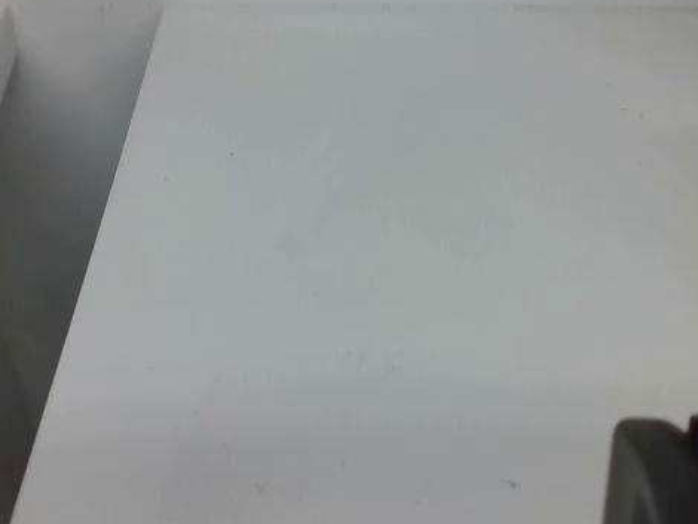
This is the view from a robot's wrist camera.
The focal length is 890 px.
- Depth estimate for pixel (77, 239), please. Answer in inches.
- Approx. 28.5 inches.
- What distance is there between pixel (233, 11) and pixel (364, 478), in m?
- Approx. 0.387 meters.
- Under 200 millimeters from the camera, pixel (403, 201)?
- No.
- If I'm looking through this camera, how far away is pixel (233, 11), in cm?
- Approx. 60.5 centimeters.
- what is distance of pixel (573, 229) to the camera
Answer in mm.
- Approx. 433 millimeters.
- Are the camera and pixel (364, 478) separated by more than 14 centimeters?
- Yes.
